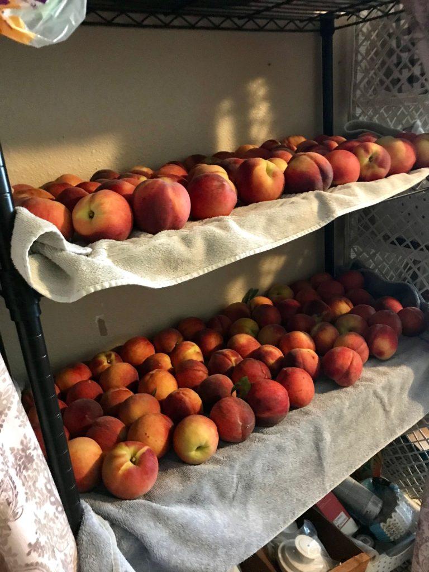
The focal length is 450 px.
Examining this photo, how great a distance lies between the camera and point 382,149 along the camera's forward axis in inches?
36.2

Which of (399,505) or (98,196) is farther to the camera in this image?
(399,505)

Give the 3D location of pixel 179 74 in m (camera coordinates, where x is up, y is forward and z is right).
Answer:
(0.49, 1.04, -0.08)

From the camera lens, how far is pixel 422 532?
40.7 inches

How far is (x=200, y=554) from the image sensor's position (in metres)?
0.71

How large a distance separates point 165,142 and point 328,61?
542 millimetres

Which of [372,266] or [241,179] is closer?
[241,179]

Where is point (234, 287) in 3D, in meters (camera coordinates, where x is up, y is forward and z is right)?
(-0.01, 1.29, 0.06)

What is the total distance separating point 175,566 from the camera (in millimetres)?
687

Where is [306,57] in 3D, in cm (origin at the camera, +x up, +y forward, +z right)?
(63, 124, 25)

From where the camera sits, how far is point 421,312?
44.6 inches

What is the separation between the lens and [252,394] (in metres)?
0.87

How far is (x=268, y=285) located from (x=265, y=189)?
1.95 ft

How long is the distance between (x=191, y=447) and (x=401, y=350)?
0.59 meters

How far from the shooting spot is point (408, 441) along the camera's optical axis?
1310 mm

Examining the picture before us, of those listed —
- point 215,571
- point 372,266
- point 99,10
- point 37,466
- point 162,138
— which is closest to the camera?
point 37,466

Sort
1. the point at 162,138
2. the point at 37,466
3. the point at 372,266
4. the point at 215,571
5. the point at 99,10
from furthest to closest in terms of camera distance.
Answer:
the point at 372,266 → the point at 162,138 → the point at 99,10 → the point at 215,571 → the point at 37,466

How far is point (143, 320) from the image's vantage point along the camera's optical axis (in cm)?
114

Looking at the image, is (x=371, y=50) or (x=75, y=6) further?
(x=371, y=50)

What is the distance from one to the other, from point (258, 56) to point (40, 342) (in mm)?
941

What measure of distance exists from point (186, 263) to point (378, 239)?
3.09 ft

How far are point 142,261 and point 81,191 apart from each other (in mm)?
224

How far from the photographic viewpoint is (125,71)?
97cm
